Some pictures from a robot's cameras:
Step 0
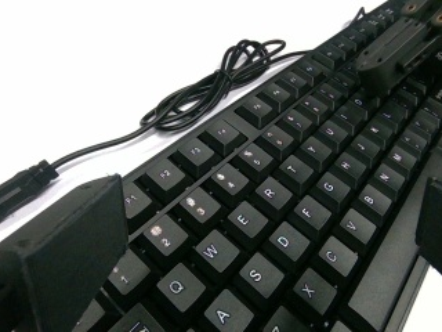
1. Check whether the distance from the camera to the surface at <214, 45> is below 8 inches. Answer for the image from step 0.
No.
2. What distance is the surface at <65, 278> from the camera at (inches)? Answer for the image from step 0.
The camera is 2.6 inches from the surface at <65, 278>.
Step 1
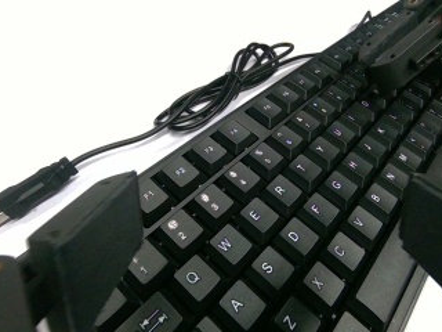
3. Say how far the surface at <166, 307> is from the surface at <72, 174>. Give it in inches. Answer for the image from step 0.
Around 3.5 inches, point to point.
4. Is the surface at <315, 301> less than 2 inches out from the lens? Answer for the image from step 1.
No.
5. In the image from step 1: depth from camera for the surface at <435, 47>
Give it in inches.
The camera is 6.2 inches from the surface at <435, 47>.
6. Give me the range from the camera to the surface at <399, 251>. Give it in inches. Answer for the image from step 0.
I'd say 5.0 inches.
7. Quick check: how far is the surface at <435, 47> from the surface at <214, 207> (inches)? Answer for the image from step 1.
I get 6.0 inches.
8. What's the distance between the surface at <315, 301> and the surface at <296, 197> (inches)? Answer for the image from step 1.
Just about 1.8 inches.
